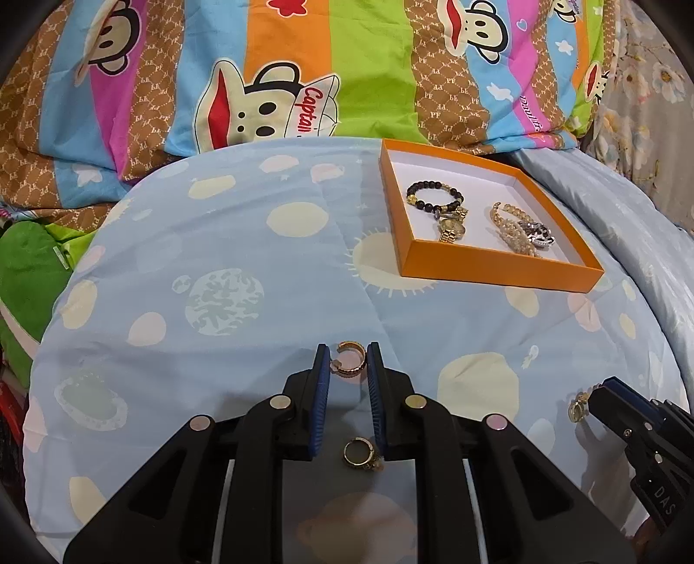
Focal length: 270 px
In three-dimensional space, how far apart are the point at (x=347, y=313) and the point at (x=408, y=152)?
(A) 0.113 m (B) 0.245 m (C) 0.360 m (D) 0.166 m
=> (B) 0.245 m
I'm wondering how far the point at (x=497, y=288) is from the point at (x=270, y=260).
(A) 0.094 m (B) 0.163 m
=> (B) 0.163 m
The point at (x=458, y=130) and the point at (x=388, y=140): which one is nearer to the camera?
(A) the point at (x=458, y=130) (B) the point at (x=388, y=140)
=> (B) the point at (x=388, y=140)
